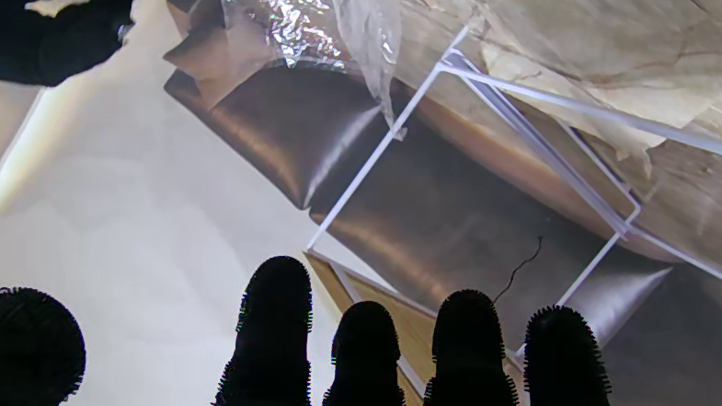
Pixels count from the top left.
[request] Estimate depth: the surface at (701, 108). Roughly is fine. Answer in a sentence.
[reply] The distance between the camera and the surface at (701, 108) comes out to 20 cm.
[request] Estimate depth: the surface at (686, 283). Roughly is fine. Answer in a sentence.
[reply] The distance between the camera and the surface at (686, 283) comes out to 49 cm.
[request] Estimate depth: the surface at (130, 333). Roughly is fine. Answer in a sentence.
[reply] The distance between the camera and the surface at (130, 333) comes out to 74 cm.
